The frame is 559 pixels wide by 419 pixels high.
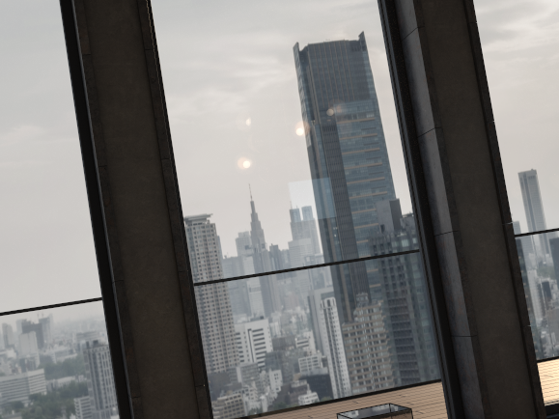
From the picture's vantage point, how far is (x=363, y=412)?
2.92 m

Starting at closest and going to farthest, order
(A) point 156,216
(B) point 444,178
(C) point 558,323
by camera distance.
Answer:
(A) point 156,216, (B) point 444,178, (C) point 558,323

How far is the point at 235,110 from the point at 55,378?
180 cm

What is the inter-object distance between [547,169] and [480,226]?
782mm

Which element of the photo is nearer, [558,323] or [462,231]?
[462,231]

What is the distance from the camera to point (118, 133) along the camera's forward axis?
450 centimetres

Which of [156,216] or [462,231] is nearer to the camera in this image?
[156,216]

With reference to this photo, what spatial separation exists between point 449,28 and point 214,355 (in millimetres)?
2338

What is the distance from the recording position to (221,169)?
489 cm

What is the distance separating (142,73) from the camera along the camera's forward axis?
4.57 meters

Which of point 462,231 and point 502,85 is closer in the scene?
point 462,231

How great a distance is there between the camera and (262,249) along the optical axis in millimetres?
4881

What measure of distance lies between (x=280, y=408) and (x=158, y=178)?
4.81 ft

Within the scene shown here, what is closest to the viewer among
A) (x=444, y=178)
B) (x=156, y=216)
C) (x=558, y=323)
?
(x=156, y=216)

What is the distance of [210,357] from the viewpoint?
15.5 feet

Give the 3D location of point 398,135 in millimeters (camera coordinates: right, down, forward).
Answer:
(717, -445, 5174)

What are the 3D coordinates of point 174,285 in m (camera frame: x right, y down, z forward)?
(-0.55, 0.40, 4.47)

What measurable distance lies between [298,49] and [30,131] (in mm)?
1623

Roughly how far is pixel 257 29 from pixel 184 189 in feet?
3.46

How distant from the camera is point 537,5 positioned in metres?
5.52

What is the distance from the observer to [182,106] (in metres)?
4.88

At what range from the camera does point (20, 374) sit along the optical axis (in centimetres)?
448

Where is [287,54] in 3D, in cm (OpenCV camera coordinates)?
(5, -91, 507)
